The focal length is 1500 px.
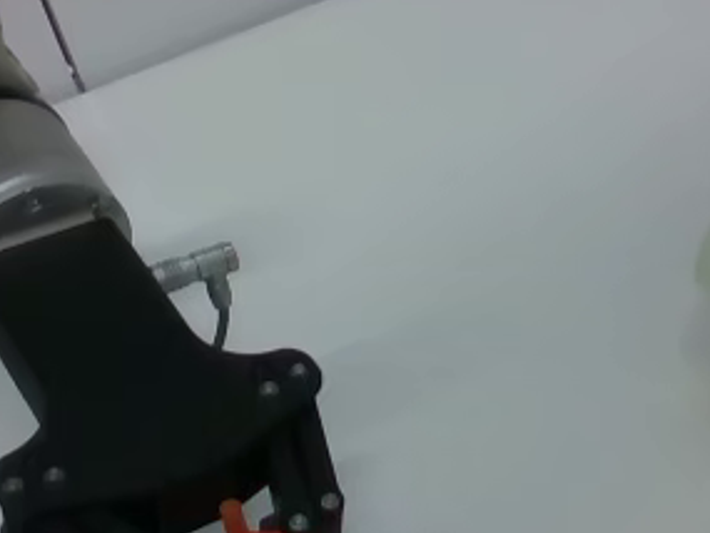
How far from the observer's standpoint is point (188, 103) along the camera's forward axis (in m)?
0.828

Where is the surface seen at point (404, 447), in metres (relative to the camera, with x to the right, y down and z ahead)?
(0.016, 0.059, 0.491)

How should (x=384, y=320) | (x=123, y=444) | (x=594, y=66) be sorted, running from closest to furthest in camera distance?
(x=123, y=444) < (x=384, y=320) < (x=594, y=66)

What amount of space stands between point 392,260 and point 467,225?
35mm

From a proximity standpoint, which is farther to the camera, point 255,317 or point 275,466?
point 255,317

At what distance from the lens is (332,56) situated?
830mm

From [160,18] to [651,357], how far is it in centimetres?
48.4

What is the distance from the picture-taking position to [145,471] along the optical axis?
0.357 m

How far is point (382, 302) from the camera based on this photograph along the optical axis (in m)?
0.578

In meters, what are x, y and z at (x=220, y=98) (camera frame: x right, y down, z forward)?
(-0.072, -0.090, 0.819)

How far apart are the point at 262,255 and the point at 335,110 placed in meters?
0.141

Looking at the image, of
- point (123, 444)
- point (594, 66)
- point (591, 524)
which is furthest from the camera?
point (594, 66)

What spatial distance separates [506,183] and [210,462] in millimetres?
305

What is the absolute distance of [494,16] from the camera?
32.13 inches

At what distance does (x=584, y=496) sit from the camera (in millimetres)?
443

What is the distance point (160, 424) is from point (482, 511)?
0.406 feet

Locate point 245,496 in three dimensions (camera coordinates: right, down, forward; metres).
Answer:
(-0.028, 0.059, 0.382)

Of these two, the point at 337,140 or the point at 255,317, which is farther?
the point at 337,140

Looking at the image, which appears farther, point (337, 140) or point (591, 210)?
point (337, 140)

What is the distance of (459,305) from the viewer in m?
0.560

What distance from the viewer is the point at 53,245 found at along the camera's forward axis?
41.4 cm

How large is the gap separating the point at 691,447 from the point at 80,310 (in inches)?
7.33

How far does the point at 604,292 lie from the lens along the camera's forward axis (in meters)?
0.541
